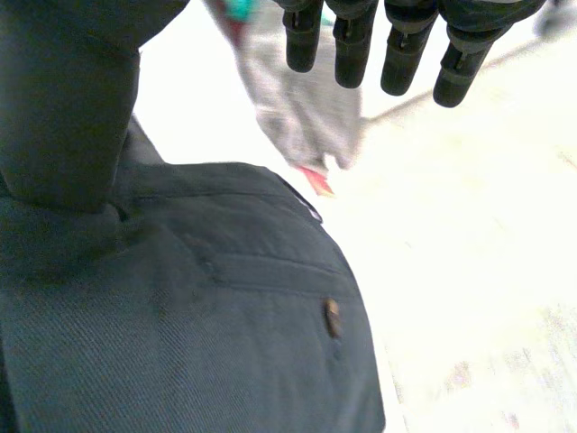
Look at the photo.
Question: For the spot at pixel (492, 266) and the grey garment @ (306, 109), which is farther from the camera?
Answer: The spot at pixel (492, 266)

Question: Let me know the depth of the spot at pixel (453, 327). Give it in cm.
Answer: 57.9 centimetres

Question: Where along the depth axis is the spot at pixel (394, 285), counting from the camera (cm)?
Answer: 66.3 centimetres

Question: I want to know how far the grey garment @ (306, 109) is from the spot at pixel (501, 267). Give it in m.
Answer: 0.413 metres

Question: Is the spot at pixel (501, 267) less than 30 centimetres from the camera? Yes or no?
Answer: No

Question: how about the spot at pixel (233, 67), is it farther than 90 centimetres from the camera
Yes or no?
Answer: No

